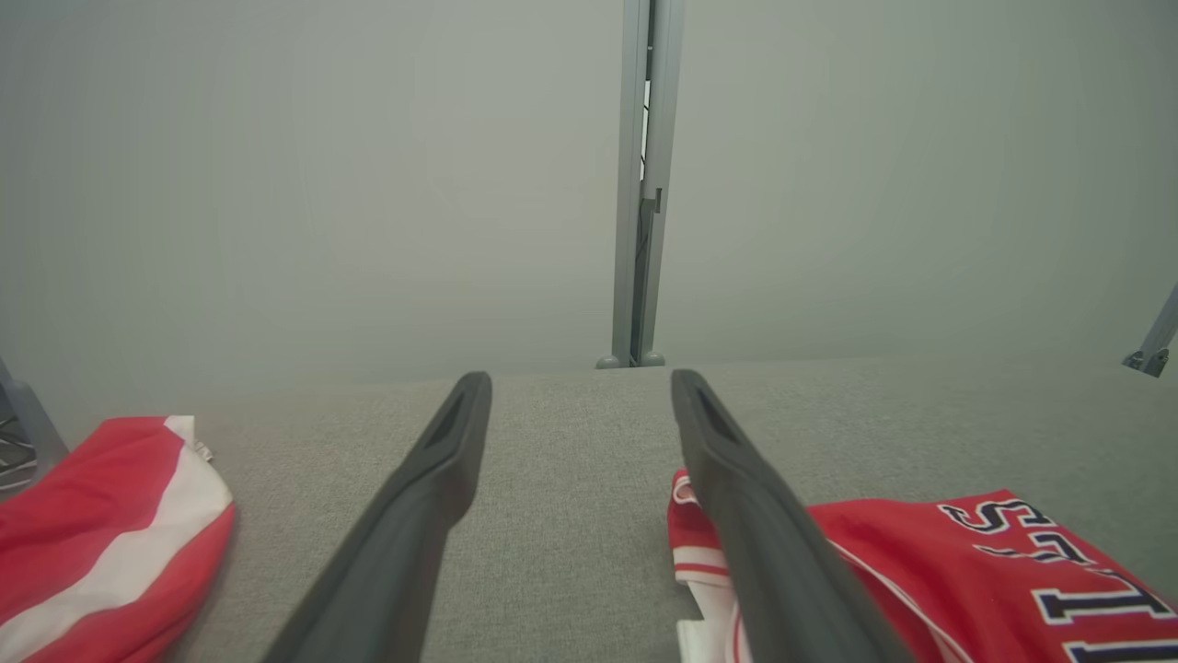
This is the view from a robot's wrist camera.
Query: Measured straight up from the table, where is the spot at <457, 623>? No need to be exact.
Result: 0 centimetres.
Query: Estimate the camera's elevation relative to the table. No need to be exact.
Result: 19 centimetres.
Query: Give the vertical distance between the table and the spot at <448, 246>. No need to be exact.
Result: 8 centimetres.
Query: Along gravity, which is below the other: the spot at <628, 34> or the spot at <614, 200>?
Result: The spot at <614, 200>.
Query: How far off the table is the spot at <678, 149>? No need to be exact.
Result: 20 centimetres.
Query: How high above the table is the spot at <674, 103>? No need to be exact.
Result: 26 centimetres.
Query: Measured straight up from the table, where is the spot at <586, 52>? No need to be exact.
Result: 31 centimetres.
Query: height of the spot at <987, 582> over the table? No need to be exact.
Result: 4 centimetres.
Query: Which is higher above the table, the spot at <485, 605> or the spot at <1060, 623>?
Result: The spot at <1060, 623>.
